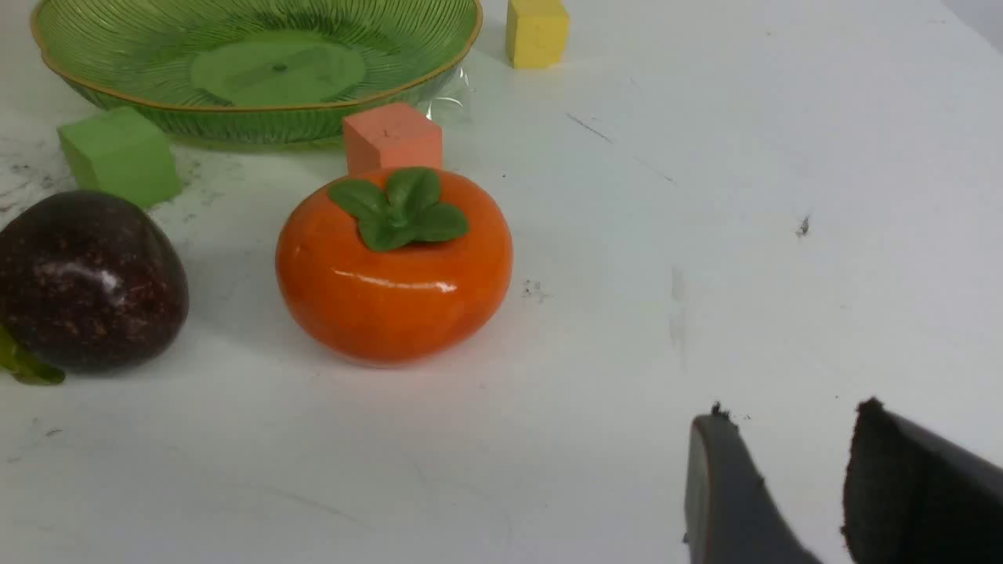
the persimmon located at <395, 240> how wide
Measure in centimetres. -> 8.5
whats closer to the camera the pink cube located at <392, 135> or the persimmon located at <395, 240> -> persimmon
